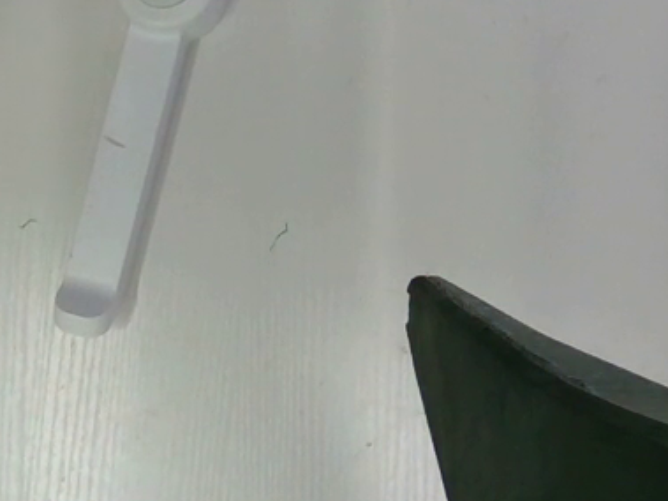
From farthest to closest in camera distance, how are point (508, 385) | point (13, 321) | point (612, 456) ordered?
point (13, 321) > point (508, 385) > point (612, 456)

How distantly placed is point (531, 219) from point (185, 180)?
174mm

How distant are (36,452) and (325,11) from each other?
27.9 cm

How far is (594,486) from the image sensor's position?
8.8cm

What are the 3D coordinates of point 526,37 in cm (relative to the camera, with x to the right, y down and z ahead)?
(9.4, -10.7, 39.9)

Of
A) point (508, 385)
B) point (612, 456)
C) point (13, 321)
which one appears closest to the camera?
point (612, 456)

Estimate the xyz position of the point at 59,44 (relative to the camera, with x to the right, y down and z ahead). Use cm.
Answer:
(-15.0, -11.2, 39.3)

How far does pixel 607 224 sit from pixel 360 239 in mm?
118

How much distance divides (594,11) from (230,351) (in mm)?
250

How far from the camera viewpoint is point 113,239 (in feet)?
1.23

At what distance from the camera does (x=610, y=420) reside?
0.09 metres

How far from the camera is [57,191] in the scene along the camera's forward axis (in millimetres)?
392

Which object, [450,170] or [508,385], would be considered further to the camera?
[450,170]

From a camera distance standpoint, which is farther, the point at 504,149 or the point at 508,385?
the point at 504,149

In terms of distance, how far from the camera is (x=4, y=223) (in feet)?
1.28

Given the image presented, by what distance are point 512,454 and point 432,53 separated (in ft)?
1.04

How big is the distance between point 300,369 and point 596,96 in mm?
200

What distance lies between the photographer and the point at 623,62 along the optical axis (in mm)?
400

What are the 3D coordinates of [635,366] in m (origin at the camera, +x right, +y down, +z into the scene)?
(0.140, 0.054, 0.398)

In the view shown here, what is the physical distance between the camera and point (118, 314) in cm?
39.1

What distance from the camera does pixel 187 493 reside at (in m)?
0.39

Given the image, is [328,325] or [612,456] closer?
[612,456]

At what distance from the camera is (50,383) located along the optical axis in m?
0.39
